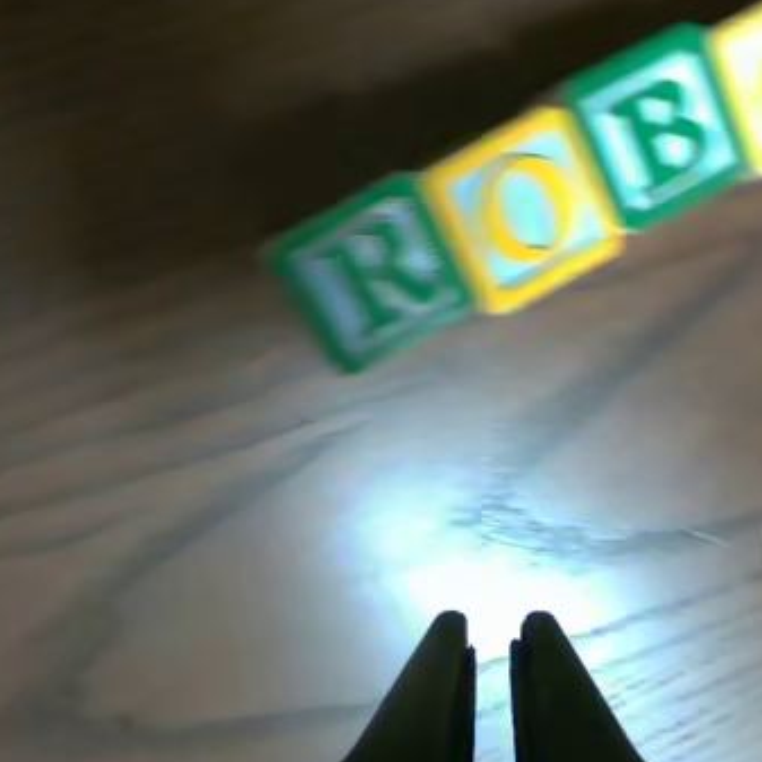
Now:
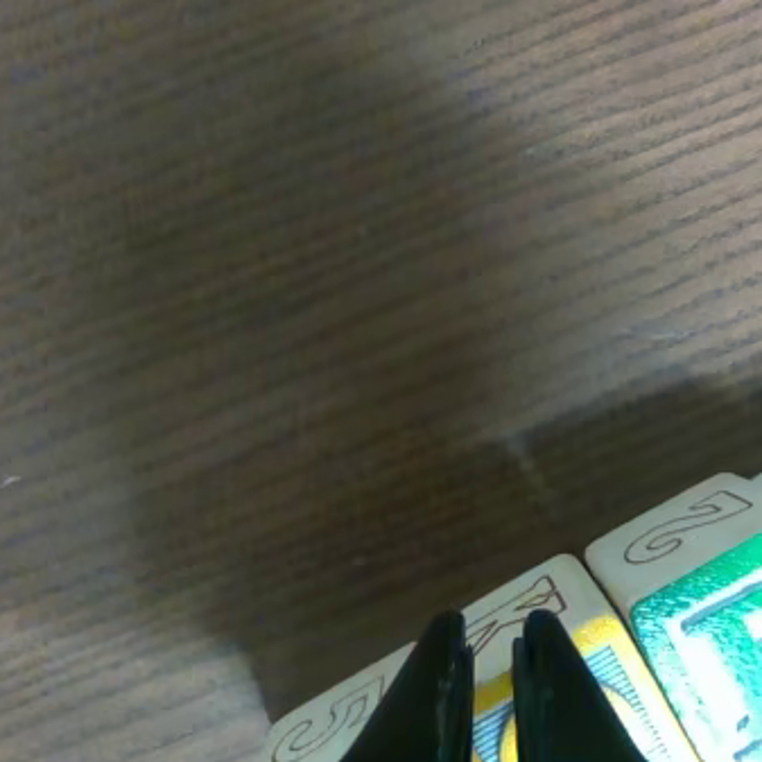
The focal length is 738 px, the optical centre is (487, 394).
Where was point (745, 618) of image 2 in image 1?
[645, 105]
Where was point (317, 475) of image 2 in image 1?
[312, 32]
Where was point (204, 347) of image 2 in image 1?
out of view
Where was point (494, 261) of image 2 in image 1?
out of view
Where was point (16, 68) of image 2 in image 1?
out of view
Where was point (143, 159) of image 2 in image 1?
out of view
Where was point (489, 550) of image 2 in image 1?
[450, 107]
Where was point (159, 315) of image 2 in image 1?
out of view
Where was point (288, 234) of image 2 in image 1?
out of view
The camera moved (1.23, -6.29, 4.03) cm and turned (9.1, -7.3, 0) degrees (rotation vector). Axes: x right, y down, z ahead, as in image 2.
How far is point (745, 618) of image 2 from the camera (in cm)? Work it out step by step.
In image 1: (645, 105)
Lens distortion: small
Without the rotation = (645, 105) rotated by (-9.1, 7.3, 0) degrees = (737, 226)
Shift in y = 226 − 618 = -392 px
Pixels from centre = 226 − 394 = -168 px
Depth = (focal length × move down − pixels from centre × move ahead) ÷ shift = (738 × (-6.29) − (-168) × 4.03) ÷ (-392) = (-4642.02 − (-677.04)) ÷ (-392) = -3964.98 ÷ (-392) = 10.1 cm
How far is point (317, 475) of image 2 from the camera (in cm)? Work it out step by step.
In image 1: (312, 32)
Lens distortion: small
Without the rotation = (312, 32) rotated by (-9.1, 7.3, 0) degrees = (417, 174)
Shift in y = 174 − 475 = -301 px
Pixels from centre = 174 − 394 = -220 px
Depth = (focal length × move down − pixels from centre × move ahead) ÷ shift = (738 × (-6.29) − (-220) × 4.03) ÷ (-301) = (-4642.02 − (-886.6)) ÷ (-301) = -3755.42 ÷ (-301) = 12.5 cm
